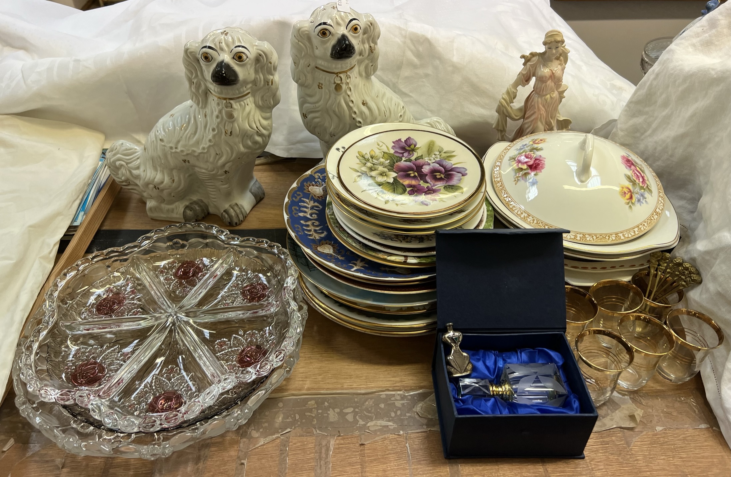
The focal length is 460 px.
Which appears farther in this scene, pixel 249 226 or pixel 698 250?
pixel 249 226

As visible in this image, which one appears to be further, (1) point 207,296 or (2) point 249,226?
(2) point 249,226

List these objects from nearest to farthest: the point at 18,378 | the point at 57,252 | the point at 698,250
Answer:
the point at 18,378, the point at 698,250, the point at 57,252

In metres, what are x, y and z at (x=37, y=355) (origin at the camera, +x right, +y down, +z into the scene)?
(-0.44, 0.16, 0.61)

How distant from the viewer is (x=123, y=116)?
1053mm

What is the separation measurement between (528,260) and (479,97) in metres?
0.53

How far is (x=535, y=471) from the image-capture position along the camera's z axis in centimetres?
58

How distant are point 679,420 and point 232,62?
0.81 metres

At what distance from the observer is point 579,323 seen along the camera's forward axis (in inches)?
26.7

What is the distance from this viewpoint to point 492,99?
1.03 meters

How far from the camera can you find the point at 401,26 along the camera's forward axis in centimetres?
103

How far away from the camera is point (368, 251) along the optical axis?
2.13ft

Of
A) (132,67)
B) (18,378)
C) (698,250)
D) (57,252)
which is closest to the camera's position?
(18,378)

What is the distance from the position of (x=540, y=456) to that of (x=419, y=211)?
1.15 feet

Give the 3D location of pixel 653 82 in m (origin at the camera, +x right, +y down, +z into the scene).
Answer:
(0.52, -0.28, 0.83)

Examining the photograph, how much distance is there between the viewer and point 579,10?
1.72 m

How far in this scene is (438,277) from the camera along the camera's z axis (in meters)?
0.62

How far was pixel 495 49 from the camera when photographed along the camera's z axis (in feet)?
3.49

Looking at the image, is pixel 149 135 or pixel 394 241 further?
pixel 149 135

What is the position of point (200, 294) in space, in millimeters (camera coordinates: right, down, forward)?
(-271, 92, 754)

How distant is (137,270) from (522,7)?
116cm

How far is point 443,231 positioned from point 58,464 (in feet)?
1.90

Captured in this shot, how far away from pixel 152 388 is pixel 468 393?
0.43 m
